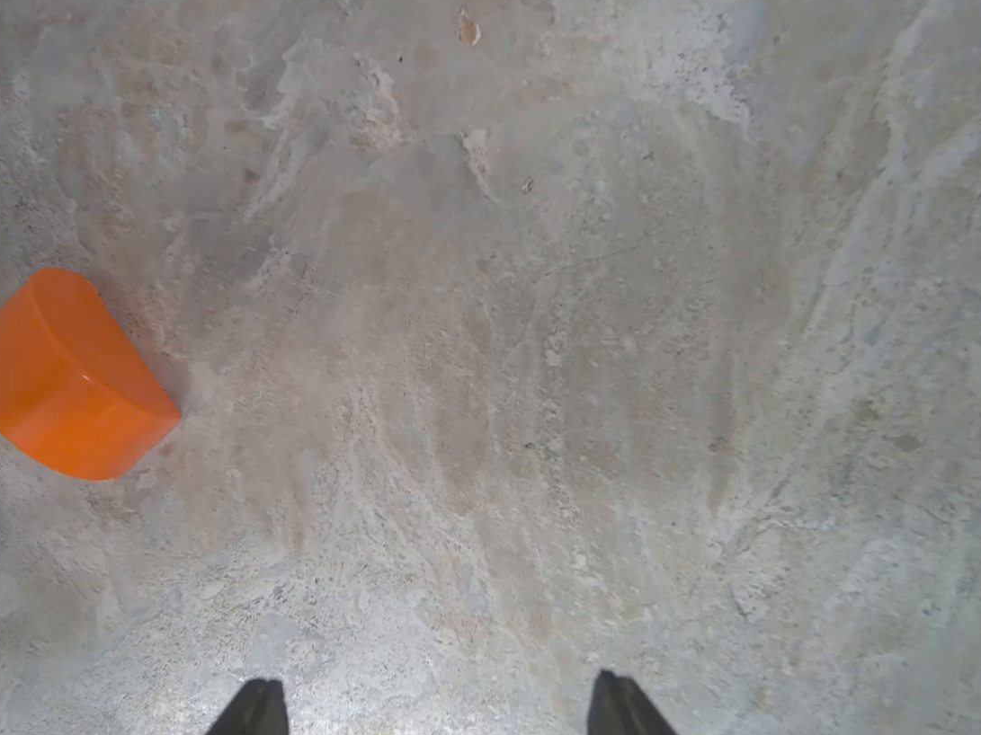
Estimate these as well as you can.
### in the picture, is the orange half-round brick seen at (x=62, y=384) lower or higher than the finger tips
Higher

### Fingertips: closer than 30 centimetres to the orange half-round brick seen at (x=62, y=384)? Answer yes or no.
Yes

